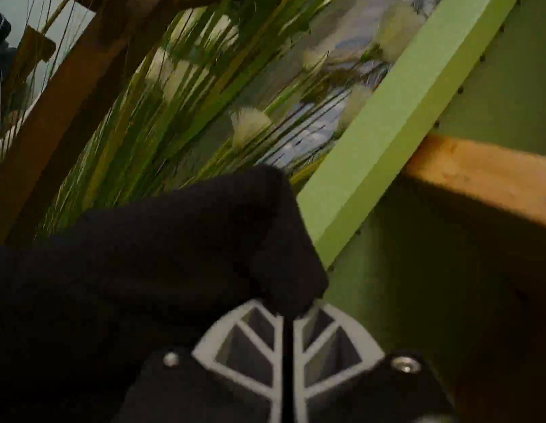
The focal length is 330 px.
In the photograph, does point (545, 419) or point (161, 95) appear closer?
point (545, 419)

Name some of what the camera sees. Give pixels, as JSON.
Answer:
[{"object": "jacket", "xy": [187, 247]}]

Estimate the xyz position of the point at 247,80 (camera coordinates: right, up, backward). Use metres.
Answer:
(-0.039, 0.194, -0.480)

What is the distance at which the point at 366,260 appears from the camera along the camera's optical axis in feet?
0.781

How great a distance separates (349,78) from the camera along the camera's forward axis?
34.14 inches

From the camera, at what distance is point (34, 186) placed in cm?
38.6

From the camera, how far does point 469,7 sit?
18.2cm

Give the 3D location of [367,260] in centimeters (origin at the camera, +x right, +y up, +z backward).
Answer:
(6.9, -3.6, -23.8)

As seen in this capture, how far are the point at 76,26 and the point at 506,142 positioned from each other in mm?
1757

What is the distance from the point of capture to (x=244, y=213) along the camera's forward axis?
107 millimetres

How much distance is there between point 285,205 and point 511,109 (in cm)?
24.0

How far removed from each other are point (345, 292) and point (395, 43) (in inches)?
17.25

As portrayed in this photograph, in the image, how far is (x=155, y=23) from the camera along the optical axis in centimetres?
38.5

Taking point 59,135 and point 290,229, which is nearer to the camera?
point 290,229

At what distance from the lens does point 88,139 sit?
41.7 centimetres

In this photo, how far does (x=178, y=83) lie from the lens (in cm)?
48.1

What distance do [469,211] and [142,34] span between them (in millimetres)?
403

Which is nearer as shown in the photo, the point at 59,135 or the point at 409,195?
the point at 409,195
